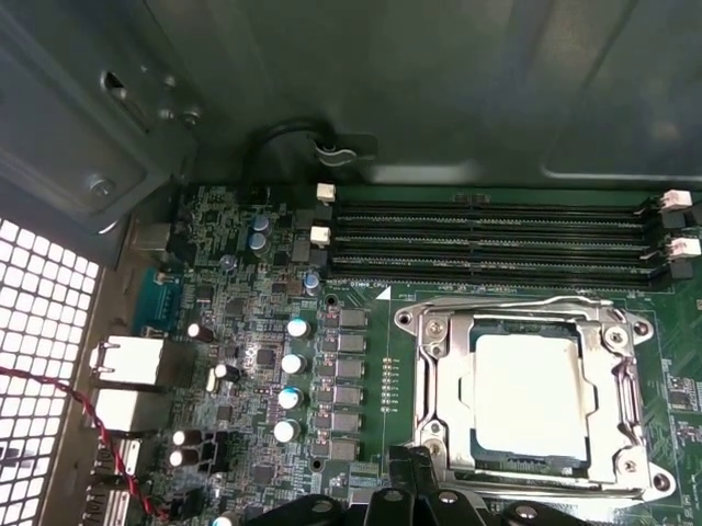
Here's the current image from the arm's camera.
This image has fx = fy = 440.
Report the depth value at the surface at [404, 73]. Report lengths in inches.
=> 5.6
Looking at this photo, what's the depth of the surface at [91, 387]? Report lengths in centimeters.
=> 16.0
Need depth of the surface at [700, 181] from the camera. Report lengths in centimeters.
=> 18.5
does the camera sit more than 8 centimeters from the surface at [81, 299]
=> Yes
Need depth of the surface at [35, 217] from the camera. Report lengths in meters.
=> 0.136
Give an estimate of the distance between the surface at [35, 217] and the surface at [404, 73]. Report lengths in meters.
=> 0.126
